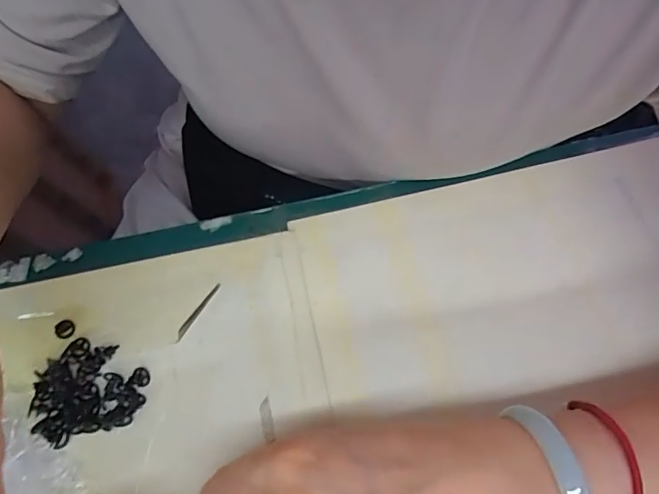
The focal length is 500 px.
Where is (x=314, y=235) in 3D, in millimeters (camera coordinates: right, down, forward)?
(-9, -7, 309)

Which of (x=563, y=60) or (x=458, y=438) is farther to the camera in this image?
(x=563, y=60)

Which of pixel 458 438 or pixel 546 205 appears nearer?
pixel 458 438

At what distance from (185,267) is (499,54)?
204mm

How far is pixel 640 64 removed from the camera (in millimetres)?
210

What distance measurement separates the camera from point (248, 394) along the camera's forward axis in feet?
0.89

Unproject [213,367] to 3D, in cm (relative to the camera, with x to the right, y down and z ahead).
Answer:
(-6.5, 6.8, 27.7)

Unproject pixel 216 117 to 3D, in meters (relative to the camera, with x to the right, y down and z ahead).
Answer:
(-0.076, -0.087, 0.333)

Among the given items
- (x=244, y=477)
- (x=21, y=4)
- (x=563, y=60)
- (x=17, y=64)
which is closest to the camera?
(x=244, y=477)

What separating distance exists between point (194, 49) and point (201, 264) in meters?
0.12

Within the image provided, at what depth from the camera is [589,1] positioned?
193 millimetres

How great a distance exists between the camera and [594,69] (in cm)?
21.8

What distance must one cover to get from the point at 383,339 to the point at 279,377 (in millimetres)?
62

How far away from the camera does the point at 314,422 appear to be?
26.4 cm

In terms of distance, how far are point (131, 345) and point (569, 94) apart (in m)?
0.26

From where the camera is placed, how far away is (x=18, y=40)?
283 mm

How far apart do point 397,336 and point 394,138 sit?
0.358 feet

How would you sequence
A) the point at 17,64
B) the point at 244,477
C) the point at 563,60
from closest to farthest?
the point at 244,477 → the point at 563,60 → the point at 17,64

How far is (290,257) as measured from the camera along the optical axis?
302mm

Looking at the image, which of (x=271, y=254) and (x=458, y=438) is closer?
(x=458, y=438)

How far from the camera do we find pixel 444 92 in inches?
9.33

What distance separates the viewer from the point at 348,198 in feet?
1.05

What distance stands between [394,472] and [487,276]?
15.0cm
